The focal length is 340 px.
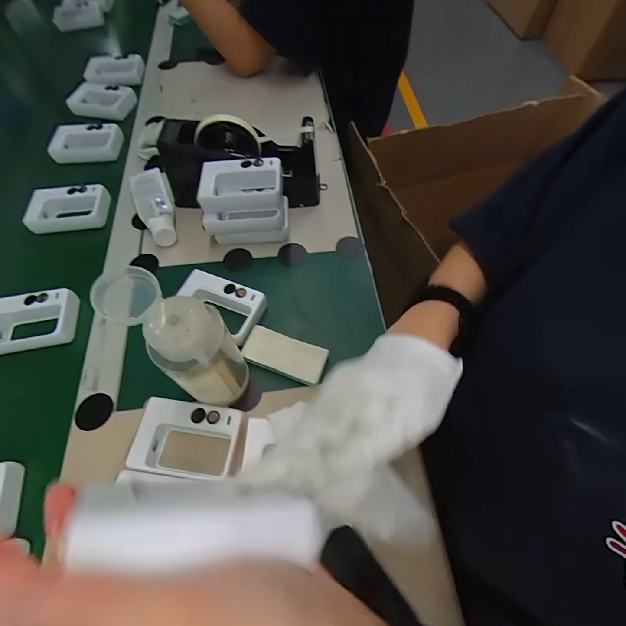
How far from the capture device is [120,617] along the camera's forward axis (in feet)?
0.335

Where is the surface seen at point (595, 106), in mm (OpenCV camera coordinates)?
(673, -493, 812)

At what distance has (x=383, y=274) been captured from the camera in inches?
23.34

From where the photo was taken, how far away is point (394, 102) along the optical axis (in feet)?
3.522

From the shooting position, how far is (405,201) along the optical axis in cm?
95.0

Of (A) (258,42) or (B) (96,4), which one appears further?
(B) (96,4)

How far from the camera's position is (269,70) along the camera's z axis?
648 mm

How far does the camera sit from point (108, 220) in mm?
488

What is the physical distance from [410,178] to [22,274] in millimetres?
813

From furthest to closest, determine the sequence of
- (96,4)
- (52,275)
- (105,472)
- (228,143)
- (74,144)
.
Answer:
1. (96,4)
2. (74,144)
3. (52,275)
4. (228,143)
5. (105,472)

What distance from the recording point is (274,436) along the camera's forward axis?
31.3 cm

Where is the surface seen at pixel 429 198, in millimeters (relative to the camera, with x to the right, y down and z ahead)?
(326, -319, 950)

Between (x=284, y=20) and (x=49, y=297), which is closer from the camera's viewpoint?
(x=49, y=297)

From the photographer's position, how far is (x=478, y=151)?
810 mm

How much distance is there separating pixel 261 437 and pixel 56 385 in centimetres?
27.2

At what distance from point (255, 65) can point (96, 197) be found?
404mm

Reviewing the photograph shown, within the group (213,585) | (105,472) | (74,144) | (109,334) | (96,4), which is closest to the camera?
(213,585)

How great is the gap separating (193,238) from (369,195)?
0.985ft

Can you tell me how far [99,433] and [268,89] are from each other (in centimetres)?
63.2

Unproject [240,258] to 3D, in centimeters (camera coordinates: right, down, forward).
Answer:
(-9.5, -7.2, 44.8)

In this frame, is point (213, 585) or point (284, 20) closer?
point (213, 585)

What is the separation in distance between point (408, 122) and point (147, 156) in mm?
1033

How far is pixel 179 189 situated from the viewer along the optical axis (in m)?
0.483
